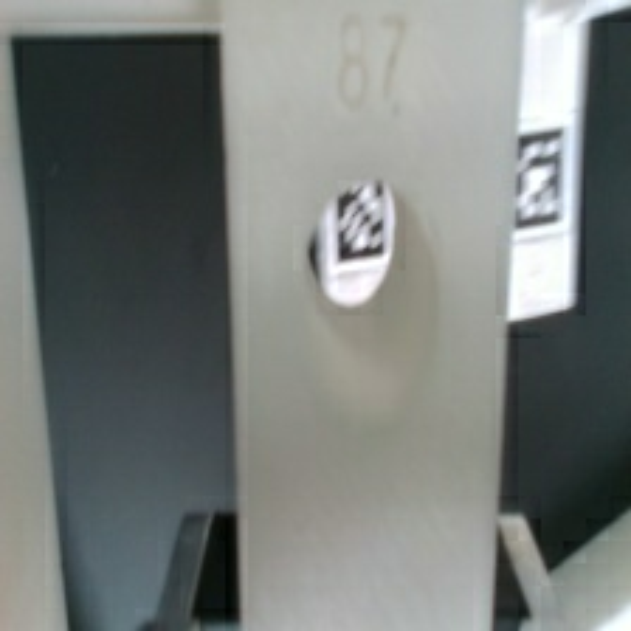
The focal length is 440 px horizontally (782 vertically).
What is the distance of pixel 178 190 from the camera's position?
19.9cm

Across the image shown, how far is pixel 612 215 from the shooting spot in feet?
0.67

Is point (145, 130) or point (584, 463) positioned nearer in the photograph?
point (145, 130)

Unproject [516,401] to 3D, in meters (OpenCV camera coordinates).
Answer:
(0.096, 0.025, 0.217)

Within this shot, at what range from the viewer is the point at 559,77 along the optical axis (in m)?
0.17

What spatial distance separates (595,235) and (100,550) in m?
0.25

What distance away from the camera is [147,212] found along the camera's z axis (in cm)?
20.0

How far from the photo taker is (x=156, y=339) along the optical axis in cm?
20.9

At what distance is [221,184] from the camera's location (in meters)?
0.20

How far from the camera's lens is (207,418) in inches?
8.47

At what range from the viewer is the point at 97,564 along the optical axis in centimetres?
22.5

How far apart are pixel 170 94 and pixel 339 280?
0.09m

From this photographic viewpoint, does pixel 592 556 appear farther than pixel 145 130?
Yes

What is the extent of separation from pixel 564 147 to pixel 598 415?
0.289 feet

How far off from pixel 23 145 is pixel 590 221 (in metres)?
0.26

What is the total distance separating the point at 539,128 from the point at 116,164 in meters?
0.18

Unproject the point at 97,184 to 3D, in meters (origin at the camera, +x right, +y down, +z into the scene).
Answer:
(-0.099, -0.031, 0.198)

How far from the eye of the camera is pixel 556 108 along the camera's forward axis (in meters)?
0.17

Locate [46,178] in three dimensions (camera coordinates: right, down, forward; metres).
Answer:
(-0.121, -0.033, 0.198)

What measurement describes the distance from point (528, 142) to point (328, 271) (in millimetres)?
82
